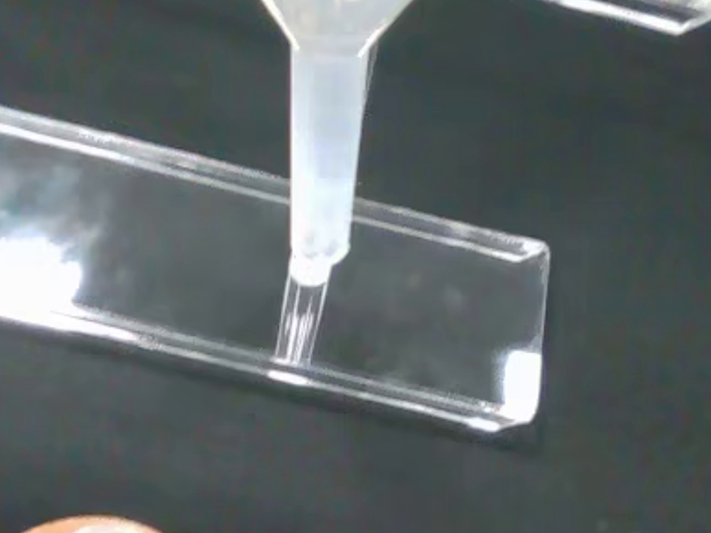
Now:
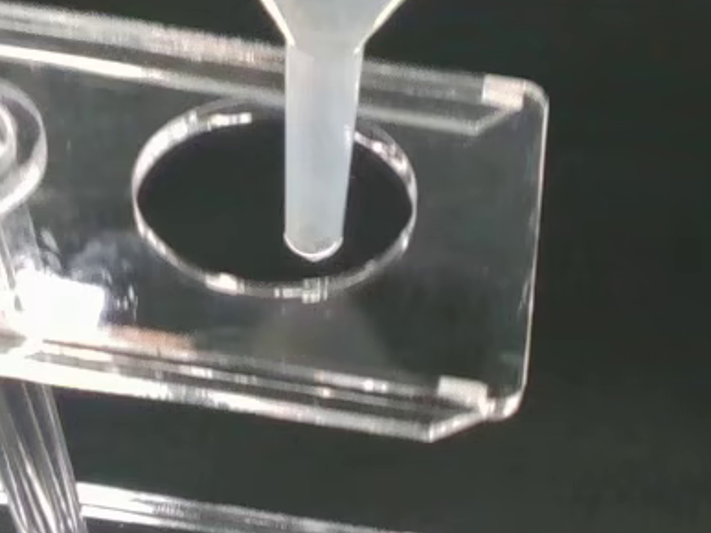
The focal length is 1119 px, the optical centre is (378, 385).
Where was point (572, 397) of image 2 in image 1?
[637, 168]
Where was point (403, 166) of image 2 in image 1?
out of view
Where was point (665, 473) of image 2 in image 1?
[704, 223]
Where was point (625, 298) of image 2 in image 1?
[675, 106]
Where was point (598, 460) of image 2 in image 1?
[656, 210]
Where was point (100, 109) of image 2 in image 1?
out of view
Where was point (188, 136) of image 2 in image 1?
out of view
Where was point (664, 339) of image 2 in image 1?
[703, 136]
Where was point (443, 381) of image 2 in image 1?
out of view
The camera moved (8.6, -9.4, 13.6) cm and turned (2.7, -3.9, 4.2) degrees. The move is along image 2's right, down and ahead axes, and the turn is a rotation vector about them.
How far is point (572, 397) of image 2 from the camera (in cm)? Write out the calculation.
In image 1: (637, 168)
Lens distortion: small
Corrected for the turn = (637, 168) rotated by (-2.7, 3.9, -4.2) degrees = (701, 198)
Shift in y = 198 - 397 = -199 px
Pixels from centre = 198 - 385 = -187 px
Depth = (focal length × move down - pixels from centre × move ahead) / shift = (1119 × (-9.4) - (-187) × 13.6) / (-199) = (-10518.6 - (-2543.2)) / (-199) = -7975.4 / (-199) = 40.1 cm
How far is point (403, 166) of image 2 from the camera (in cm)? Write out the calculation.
In image 1: out of view, so can't triangulate
Estimated depth ≈ 19.0 cm
